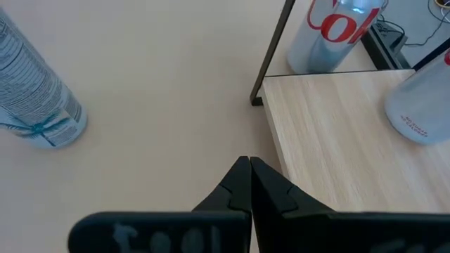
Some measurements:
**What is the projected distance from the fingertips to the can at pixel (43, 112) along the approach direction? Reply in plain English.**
The forward distance from the fingertips along the gripper's axis to the can at pixel (43, 112) is 2.7 inches.

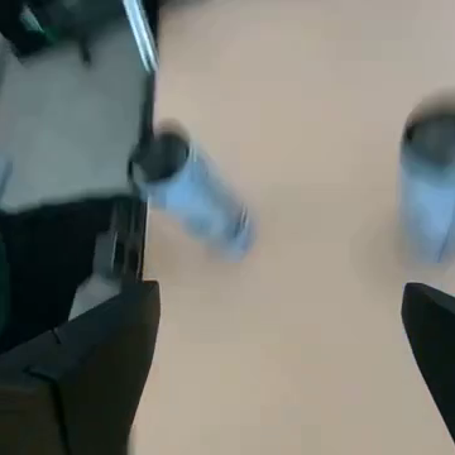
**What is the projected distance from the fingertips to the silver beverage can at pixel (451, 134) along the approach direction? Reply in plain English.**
The forward distance from the fingertips along the gripper's axis to the silver beverage can at pixel (451, 134) is 6.2 inches.

